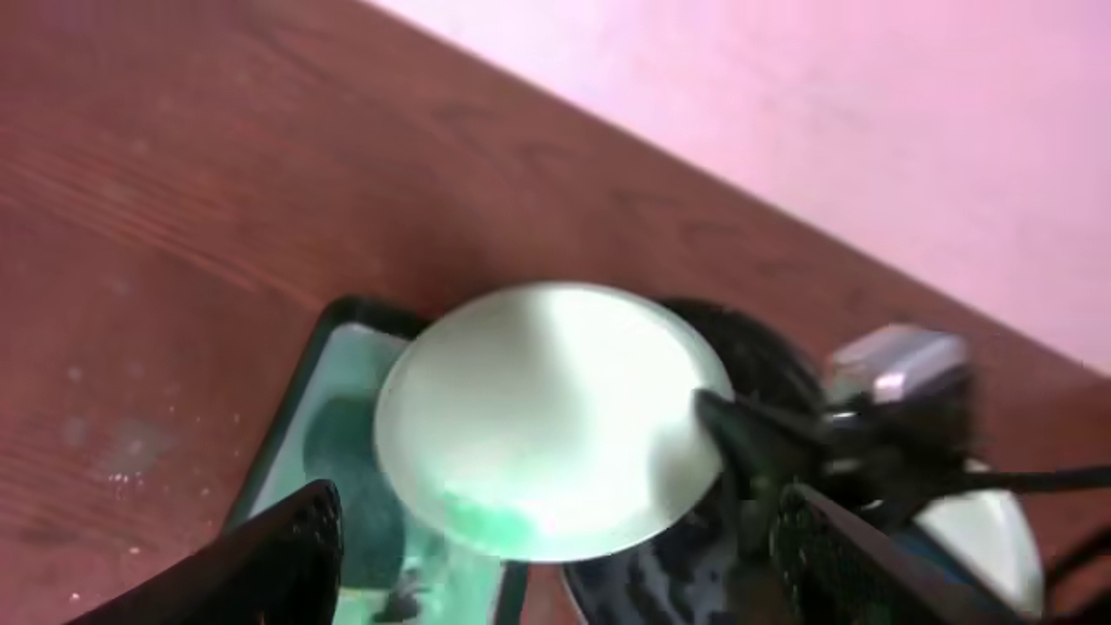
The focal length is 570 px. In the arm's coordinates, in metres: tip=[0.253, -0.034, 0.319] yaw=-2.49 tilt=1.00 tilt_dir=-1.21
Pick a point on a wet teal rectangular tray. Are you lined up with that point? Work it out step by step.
Wet teal rectangular tray: pixel (407, 570)
Spot straight below the gripper: (346, 579)
Error right in the picture: about 0.037 m
Error up in the picture: about 0.007 m
Picture right, in the arm's axes = (cos(yaw), sin(yaw)) = (cos(-2.49), sin(-2.49)) = (-0.795, -0.606)
Picture up, in the arm's axes = (-sin(yaw), cos(yaw)) = (0.606, -0.795)
Move = error right * picture right + error up * picture up = 0.037 * (-0.795, -0.606) + 0.007 * (0.606, -0.795) = (-0.025, -0.028) m
New position = tip + move = (0.253, -0.034) + (-0.025, -0.028) = (0.228, -0.062) m
Length of the move = sqrt((-0.025)^2 + (-0.028)^2) = 0.038 m
Lined up (within 0.02 m)? 0.038 >= 0.02, so no
